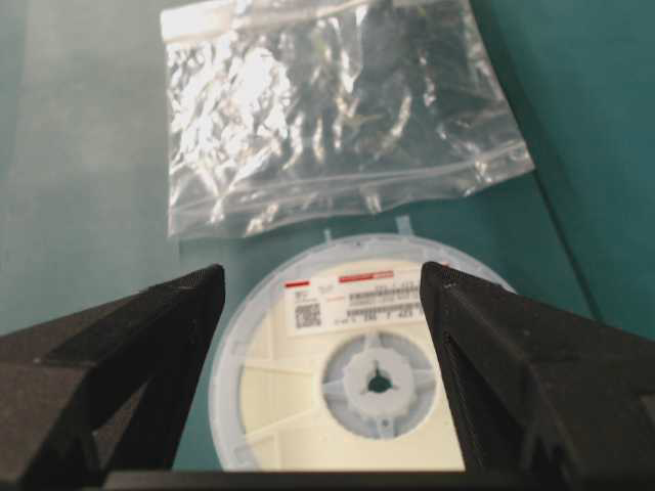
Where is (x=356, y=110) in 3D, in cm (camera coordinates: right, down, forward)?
(2.2, -9.3, 43.0)

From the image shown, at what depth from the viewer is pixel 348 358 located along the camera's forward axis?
0.34m

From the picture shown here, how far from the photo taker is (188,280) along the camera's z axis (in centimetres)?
13.7

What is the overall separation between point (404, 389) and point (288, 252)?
10.9 centimetres

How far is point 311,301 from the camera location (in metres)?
0.36

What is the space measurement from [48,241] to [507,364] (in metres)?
0.37

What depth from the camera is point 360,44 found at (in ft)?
1.50

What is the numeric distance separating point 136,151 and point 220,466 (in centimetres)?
21.7

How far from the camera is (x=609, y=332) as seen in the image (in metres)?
0.10

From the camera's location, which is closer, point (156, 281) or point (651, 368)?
point (651, 368)

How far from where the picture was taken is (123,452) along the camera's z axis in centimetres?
11.8

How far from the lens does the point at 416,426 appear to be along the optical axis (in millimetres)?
321

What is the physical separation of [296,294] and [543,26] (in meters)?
0.26

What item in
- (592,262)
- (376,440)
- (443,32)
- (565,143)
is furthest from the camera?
(443,32)

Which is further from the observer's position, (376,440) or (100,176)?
(100,176)

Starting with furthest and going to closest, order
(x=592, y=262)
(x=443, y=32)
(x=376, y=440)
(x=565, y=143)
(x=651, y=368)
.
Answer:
(x=443, y=32) > (x=565, y=143) > (x=592, y=262) > (x=376, y=440) > (x=651, y=368)

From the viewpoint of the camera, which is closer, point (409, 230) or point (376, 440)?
point (376, 440)

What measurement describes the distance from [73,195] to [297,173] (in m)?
0.14

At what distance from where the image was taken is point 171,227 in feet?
1.33

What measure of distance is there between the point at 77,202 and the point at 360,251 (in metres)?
0.19

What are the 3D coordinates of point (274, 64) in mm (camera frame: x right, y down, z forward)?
(-33, -130, 457)

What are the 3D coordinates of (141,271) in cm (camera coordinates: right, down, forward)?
(-10.7, 1.0, 39.3)

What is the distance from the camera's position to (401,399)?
12.88 inches
